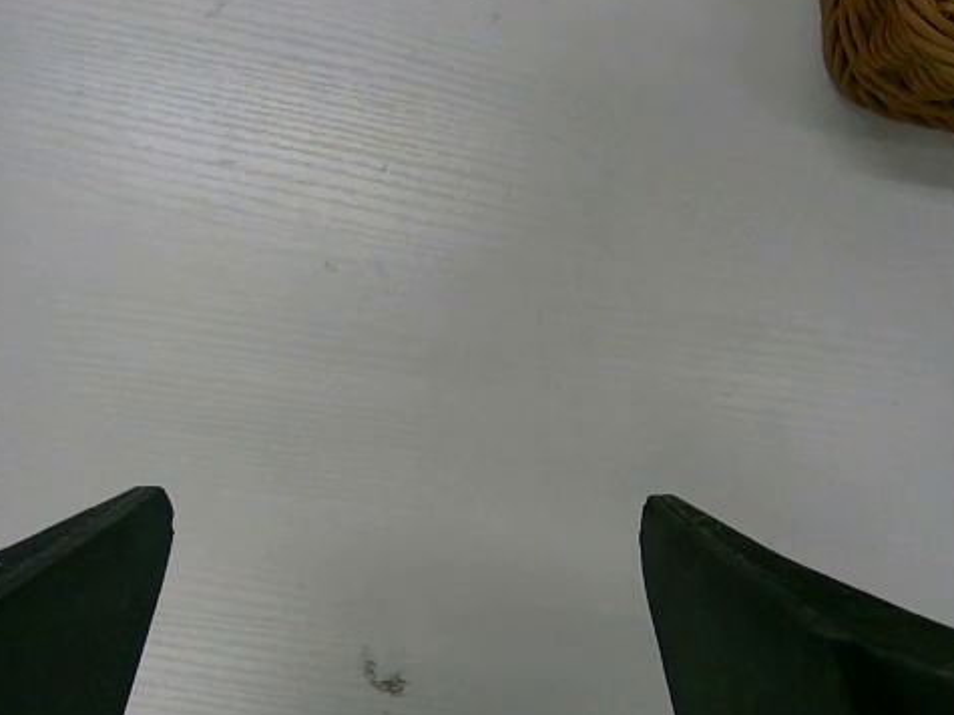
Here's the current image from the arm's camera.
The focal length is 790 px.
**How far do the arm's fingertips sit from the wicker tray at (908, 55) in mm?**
240 mm

